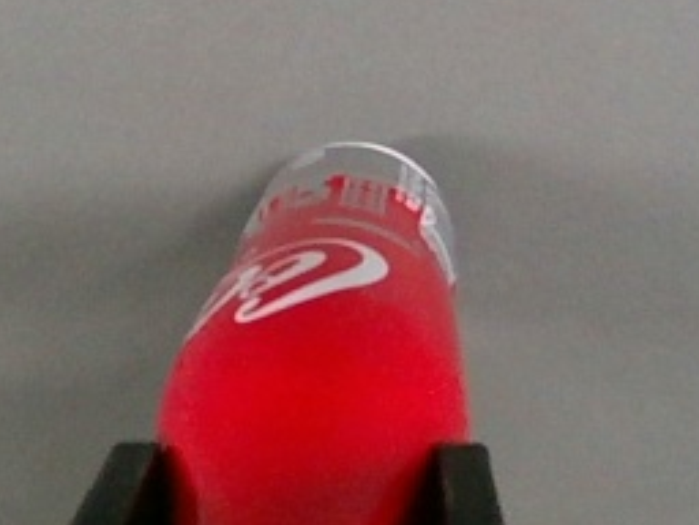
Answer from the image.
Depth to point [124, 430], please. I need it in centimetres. Around 33.4 cm
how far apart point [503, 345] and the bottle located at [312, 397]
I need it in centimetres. Around 18.8 cm
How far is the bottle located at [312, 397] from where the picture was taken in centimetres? Around 14.4 cm
